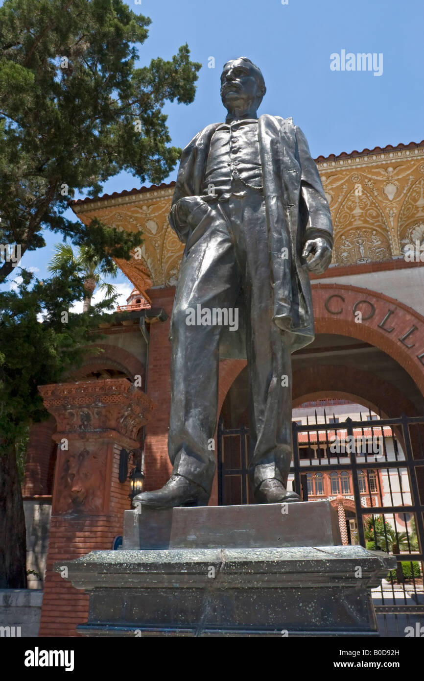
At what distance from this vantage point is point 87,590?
186 centimetres

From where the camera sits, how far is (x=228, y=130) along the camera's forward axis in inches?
115

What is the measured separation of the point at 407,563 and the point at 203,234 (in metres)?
25.2

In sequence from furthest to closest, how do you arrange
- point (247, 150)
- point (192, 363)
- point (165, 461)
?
point (165, 461) → point (247, 150) → point (192, 363)

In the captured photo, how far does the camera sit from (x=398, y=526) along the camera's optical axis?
3150cm

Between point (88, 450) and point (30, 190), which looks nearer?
point (88, 450)

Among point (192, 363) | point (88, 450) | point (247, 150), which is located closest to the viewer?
point (192, 363)

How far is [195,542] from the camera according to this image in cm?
194

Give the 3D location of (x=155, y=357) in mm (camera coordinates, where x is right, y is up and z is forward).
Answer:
(-963, -299, 9320)

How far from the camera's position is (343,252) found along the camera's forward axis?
9320 millimetres

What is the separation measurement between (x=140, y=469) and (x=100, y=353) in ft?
11.3

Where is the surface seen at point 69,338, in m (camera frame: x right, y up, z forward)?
(-1.88, 0.03, 7.13)

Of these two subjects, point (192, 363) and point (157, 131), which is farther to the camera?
point (157, 131)

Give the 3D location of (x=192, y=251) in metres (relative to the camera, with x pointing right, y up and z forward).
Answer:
(-0.09, 0.42, 2.57)

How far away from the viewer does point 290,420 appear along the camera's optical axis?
2.40m

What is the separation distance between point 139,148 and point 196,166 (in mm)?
6854

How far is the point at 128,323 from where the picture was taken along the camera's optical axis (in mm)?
9766

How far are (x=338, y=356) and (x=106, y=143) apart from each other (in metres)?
6.96

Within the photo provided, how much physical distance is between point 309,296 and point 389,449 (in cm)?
2874

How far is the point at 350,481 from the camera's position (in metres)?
30.0

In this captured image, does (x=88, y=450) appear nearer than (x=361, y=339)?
Yes

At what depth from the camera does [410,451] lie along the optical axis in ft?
25.3

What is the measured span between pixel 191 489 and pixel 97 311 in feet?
20.6
